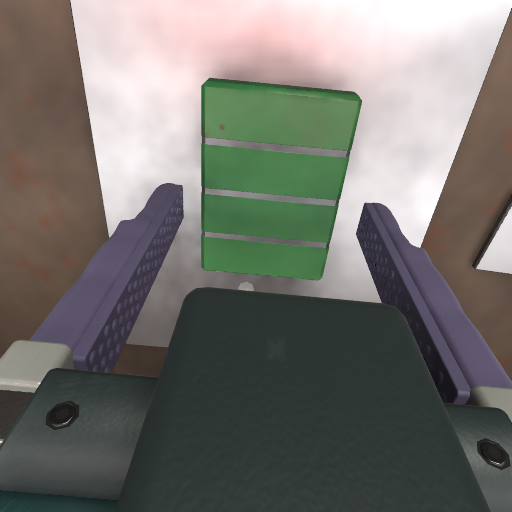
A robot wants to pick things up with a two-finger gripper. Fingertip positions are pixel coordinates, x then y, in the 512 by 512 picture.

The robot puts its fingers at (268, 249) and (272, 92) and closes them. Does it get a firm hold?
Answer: No

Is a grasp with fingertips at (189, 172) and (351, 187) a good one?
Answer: Yes

